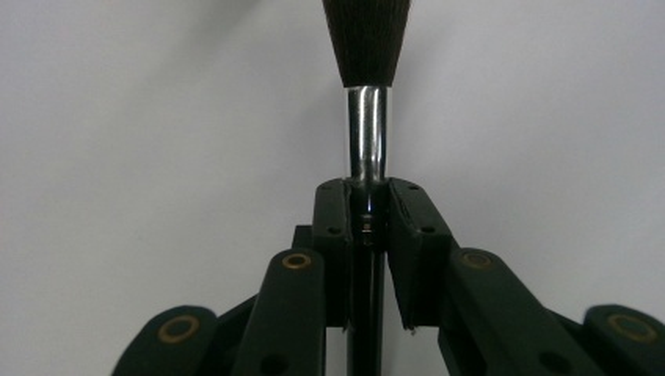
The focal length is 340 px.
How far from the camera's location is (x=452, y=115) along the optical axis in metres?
0.129

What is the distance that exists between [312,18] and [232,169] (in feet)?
0.225

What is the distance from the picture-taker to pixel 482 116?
0.421 feet

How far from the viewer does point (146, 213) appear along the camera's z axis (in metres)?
0.135

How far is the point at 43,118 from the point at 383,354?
16.6 cm

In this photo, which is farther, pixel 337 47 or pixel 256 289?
pixel 256 289

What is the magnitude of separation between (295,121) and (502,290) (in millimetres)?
97

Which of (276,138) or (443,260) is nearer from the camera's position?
(443,260)

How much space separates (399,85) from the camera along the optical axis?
0.431ft

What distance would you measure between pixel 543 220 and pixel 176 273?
140 mm

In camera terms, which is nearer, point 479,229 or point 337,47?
point 337,47

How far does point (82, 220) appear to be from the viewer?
0.447ft

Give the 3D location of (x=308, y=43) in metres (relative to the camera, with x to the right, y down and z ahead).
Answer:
(-0.010, -0.058, 0.135)

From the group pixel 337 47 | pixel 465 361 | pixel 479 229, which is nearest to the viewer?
pixel 465 361

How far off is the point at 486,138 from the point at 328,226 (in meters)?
0.085

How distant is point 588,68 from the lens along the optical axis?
12.7cm

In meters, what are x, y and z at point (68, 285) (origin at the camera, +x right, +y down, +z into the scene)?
(-0.106, 0.039, 0.135)

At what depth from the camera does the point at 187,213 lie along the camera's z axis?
0.133 meters

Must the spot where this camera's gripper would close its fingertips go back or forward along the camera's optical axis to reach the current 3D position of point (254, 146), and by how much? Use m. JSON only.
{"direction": "forward", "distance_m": 0.020}

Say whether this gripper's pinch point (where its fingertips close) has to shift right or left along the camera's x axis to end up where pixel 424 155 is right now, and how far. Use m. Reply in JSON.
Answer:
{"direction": "right", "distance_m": 0.025}

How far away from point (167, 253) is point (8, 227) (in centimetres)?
6.8

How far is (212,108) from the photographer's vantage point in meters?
0.136

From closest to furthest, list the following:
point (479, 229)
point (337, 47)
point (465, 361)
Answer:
point (465, 361), point (337, 47), point (479, 229)

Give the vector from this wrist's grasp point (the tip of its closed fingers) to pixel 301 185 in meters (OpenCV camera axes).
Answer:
(-0.022, -0.008, 0.018)

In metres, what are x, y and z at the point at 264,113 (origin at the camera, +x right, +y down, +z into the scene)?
(-0.027, -0.029, 0.134)

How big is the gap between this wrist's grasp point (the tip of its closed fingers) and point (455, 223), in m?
0.038

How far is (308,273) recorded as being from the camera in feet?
0.208
